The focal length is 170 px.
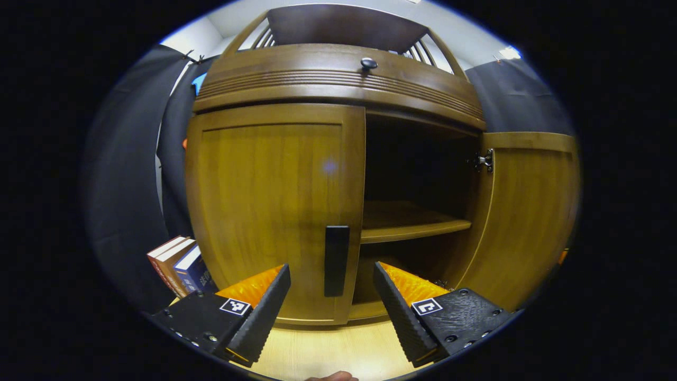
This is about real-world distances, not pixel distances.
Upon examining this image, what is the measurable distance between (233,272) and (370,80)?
0.409 metres

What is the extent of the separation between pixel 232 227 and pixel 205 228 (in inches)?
2.06

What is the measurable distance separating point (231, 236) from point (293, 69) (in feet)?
0.953

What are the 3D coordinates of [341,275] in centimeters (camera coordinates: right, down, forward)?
(0.6, 13.1, 20.9)

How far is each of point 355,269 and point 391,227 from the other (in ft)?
0.336

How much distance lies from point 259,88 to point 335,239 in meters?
0.253

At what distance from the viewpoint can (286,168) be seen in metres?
0.204

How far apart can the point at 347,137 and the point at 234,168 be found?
0.511 ft

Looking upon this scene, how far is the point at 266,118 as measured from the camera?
185 mm

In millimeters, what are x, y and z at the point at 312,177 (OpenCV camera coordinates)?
(-31, -23, 212)

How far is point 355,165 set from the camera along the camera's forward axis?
0.219 meters

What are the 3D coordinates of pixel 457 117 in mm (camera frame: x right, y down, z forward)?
(215, -152, 216)

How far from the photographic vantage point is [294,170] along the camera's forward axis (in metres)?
0.206

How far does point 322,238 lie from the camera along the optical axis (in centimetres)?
23.0

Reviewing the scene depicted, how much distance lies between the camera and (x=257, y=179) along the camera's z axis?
0.199 metres

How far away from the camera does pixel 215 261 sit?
0.206 meters

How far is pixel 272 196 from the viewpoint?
20.7cm

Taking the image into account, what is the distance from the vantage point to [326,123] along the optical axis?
201mm
